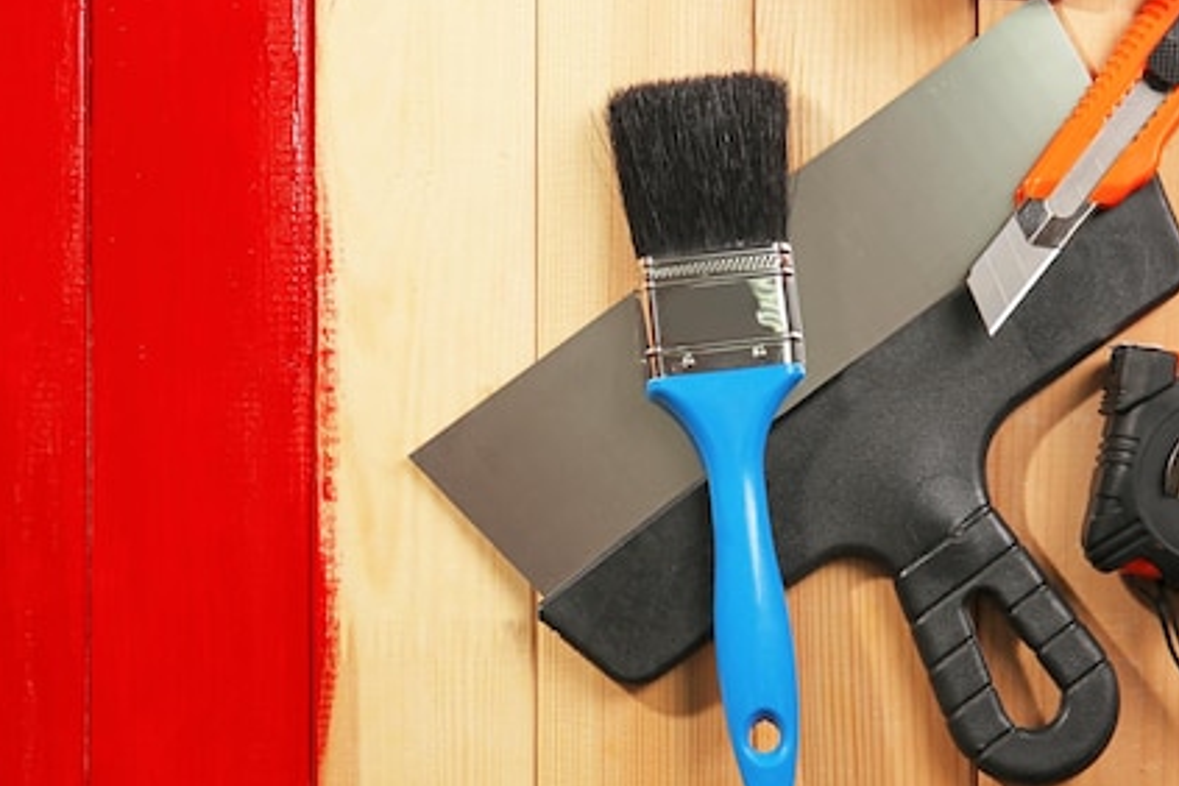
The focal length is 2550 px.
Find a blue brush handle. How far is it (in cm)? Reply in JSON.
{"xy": [748, 567], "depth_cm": 79.9}
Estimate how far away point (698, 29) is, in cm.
84.3
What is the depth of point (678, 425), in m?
0.827
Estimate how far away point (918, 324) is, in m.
0.825
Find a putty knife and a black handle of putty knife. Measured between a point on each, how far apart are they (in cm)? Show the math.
Putty knife: pixel (854, 294), depth ≈ 82.7 cm
Black handle of putty knife: pixel (1035, 625), depth ≈ 80.3 cm
Difference across the image ≈ 11.7 cm
Depth difference = 82.7 - 80.3 = 2.4 cm
Total distance = sqrt(difference across the image^2 + depth difference^2) = sqrt(11.7^2 + 2.4^2) = 11.9 cm
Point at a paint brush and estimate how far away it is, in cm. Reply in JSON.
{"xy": [726, 363], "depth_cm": 81.1}
